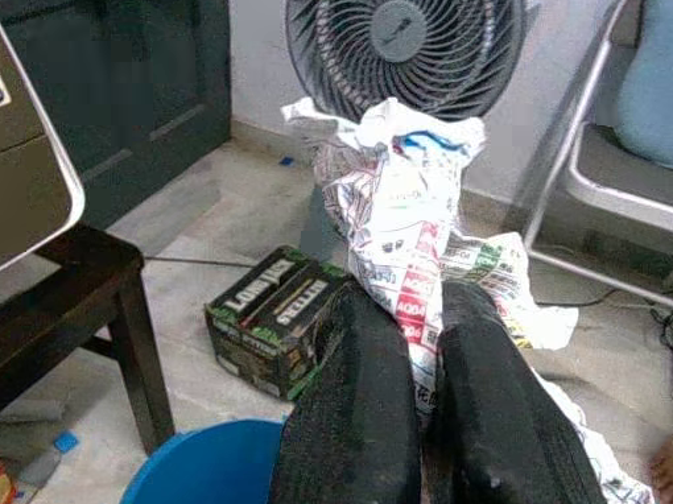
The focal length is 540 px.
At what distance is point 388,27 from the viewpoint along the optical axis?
574mm

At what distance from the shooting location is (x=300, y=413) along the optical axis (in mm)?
64

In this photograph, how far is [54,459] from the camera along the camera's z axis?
856mm

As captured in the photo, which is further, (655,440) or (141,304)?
(655,440)

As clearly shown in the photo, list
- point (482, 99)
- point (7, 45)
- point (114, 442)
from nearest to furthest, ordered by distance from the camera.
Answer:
point (7, 45)
point (482, 99)
point (114, 442)

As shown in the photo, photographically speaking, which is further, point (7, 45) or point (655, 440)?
point (655, 440)

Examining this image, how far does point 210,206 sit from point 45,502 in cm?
77.5

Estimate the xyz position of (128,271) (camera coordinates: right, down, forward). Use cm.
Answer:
(-23.7, 2.2, 61.8)

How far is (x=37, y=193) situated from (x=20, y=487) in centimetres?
57.8

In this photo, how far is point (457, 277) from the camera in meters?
0.10

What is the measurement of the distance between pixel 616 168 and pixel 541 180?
1.257 feet

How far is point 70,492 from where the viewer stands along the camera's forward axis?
0.83 meters

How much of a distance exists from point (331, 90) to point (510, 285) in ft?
1.82

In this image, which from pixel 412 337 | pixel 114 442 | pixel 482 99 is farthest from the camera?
pixel 114 442

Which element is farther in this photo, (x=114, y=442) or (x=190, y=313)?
(x=190, y=313)

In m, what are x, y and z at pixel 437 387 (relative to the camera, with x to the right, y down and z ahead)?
(0.014, 0.018, 0.071)

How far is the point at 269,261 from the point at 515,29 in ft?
2.12

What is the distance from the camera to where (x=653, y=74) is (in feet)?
3.29

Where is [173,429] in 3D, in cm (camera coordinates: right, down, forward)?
(-26.3, 28.8, 86.5)

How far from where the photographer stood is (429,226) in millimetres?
85

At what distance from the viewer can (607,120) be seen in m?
1.16

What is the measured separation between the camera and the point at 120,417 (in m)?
0.93

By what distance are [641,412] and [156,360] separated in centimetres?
92.3
